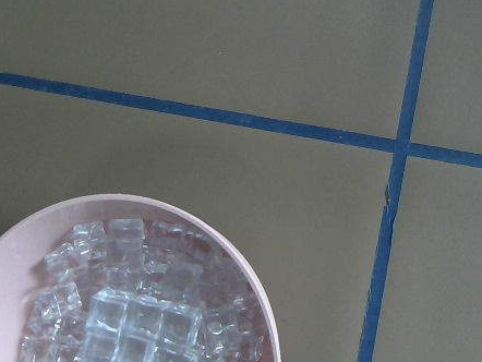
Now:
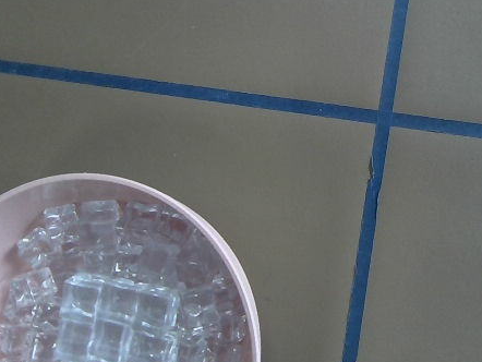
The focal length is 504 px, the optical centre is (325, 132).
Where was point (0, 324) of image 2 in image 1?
[24, 335]
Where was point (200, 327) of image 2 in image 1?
[221, 346]
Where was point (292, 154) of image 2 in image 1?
[312, 179]
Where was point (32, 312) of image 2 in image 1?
[55, 325]
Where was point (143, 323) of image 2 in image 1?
[165, 340]
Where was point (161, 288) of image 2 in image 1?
[184, 306]
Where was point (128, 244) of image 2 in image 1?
[152, 262]
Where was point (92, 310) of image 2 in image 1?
[116, 325]
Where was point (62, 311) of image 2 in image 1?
[88, 325]
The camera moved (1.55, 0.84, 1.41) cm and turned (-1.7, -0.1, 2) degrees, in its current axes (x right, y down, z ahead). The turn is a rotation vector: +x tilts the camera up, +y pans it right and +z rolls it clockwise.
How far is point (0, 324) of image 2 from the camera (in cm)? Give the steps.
Same point in image 1: (24, 335)
Lens distortion: small
Without the rotation = (24, 335) rotated by (1.7, 0.1, -2) degrees = (36, 328)
Parallax in x = 36 - 0 = 36 px
Pixels from centre = 36 - 325 = -289 px
Depth = (focal length * move right - pixels from centre * move ahead) / parallax = (504 * 1.55 - (-289) * 1.41) / 36 = (781.2 - (-407.49)) / 36 = 1188.69 / 36 = 33.0 cm
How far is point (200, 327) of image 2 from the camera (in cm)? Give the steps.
Same point in image 1: (221, 346)
Lens distortion: small
Without the rotation = (221, 346) rotated by (1.7, 0.1, -2) degrees = (230, 332)
Parallax in x = 230 - 200 = 30 px
Pixels from centre = 230 - 325 = -95 px
Depth = (focal length * move right - pixels from centre * move ahead) / parallax = (504 * 1.55 - (-95) * 1.41) / 30 = (781.2 - (-133.95)) / 30 = 915.15 / 30 = 30.5 cm
